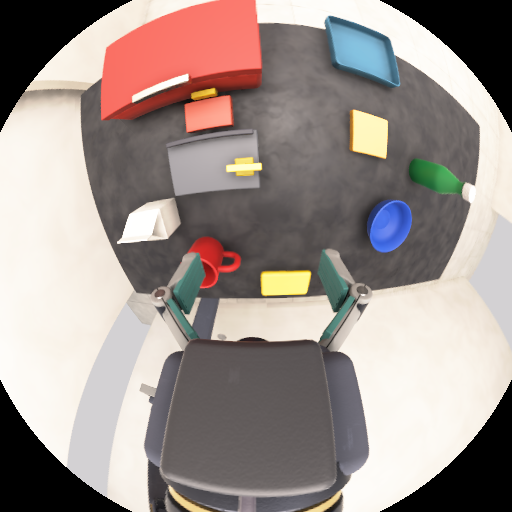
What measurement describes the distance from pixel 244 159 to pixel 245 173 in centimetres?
2.0

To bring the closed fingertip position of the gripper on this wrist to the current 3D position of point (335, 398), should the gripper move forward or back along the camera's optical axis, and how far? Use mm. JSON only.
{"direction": "back", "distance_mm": 102}

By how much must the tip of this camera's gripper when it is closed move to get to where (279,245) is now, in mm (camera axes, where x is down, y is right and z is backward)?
(-26, 42, -196)

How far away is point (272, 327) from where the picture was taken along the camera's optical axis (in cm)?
129.9

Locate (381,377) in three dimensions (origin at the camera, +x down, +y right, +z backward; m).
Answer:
(0.889, 0.918, -0.785)

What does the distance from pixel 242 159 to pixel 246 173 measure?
2.1cm

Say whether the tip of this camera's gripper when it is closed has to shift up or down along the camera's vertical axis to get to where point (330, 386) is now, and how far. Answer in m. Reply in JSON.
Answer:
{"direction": "down", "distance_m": 0.035}

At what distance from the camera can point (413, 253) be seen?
1.080 ft

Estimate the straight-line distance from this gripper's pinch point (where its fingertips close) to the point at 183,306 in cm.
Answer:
6.8

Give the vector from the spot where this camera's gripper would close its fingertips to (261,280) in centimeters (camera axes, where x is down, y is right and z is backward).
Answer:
(4.8, 0.8, -23.5)

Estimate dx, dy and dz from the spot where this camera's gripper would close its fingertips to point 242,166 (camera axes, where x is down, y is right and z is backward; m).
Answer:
(-0.124, -0.022, -0.069)

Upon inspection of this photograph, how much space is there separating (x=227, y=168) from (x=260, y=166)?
0.145 feet

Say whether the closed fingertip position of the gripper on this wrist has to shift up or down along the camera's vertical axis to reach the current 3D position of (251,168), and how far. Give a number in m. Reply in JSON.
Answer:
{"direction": "up", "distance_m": 0.121}

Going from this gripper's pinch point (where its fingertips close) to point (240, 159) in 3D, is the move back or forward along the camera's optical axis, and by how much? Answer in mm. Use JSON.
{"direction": "forward", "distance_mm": 71}

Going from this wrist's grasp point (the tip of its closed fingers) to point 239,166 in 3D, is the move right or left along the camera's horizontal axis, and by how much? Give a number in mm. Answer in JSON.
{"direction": "left", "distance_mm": 26}

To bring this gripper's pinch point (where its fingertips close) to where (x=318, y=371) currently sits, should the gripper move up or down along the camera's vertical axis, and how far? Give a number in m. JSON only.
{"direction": "down", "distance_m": 0.018}

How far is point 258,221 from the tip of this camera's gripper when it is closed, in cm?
18.2

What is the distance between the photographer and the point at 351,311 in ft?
0.252

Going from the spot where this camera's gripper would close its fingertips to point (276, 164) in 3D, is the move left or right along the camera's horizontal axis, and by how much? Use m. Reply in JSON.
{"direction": "right", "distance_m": 0.029}

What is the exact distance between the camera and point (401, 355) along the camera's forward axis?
86.8 cm
